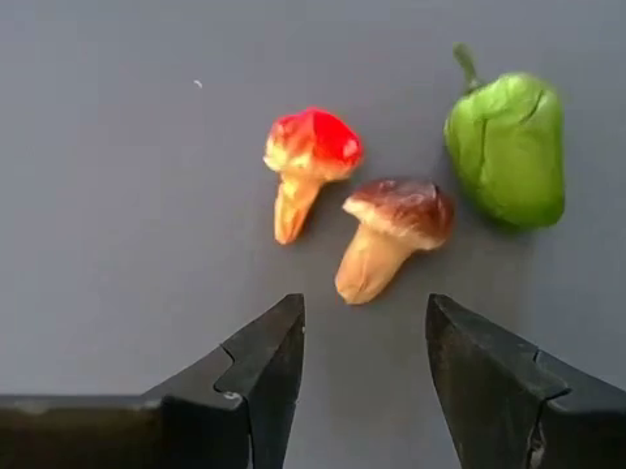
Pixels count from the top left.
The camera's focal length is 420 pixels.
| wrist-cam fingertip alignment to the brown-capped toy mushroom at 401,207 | 6 mm right, 28 mm up |
